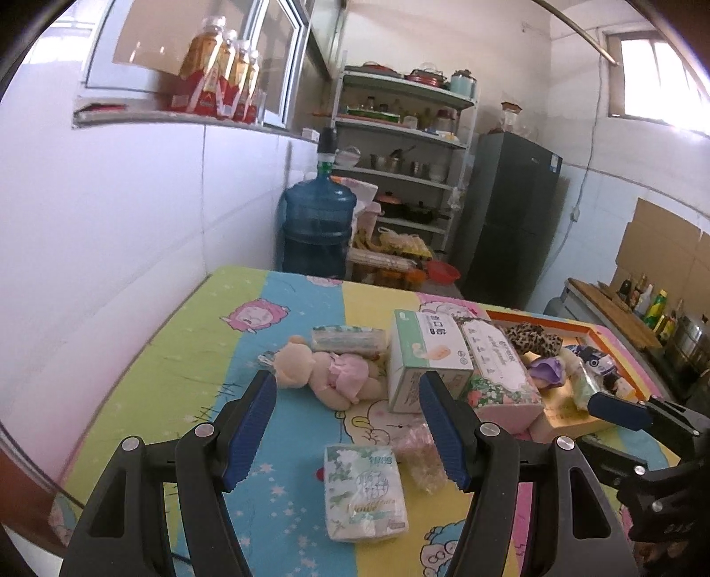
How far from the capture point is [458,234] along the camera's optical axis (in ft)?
7.057

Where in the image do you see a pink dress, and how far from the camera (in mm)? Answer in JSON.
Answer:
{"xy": [350, 378], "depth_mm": 243}

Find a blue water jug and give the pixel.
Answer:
(317,227)

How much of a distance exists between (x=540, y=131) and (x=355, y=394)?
2841mm

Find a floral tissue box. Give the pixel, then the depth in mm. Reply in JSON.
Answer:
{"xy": [497, 369], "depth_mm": 231}

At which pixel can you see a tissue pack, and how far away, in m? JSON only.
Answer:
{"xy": [364, 493], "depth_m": 0.156}

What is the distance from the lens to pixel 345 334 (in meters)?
0.270

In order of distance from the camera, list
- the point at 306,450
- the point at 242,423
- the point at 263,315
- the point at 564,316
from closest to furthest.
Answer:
the point at 242,423, the point at 306,450, the point at 263,315, the point at 564,316

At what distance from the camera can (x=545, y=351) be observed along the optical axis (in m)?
0.290

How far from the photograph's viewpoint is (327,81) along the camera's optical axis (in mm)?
1638

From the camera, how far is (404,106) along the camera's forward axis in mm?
1736

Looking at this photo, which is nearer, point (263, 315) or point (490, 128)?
point (263, 315)

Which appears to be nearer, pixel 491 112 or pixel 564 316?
pixel 564 316

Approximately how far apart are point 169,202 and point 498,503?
0.418m

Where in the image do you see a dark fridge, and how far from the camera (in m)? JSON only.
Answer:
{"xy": [510, 231], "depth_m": 1.722}

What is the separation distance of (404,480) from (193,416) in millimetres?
191

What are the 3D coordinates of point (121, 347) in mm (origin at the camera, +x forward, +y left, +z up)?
(231, 263, -51)

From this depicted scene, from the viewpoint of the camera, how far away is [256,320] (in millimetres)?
342

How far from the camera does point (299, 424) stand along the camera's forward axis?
0.729 ft

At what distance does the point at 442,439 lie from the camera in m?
0.084

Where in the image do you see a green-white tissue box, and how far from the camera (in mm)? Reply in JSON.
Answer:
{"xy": [422, 355], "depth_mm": 226}

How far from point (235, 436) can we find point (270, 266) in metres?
0.874

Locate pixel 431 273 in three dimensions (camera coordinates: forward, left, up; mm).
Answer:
(1256, -382, 145)
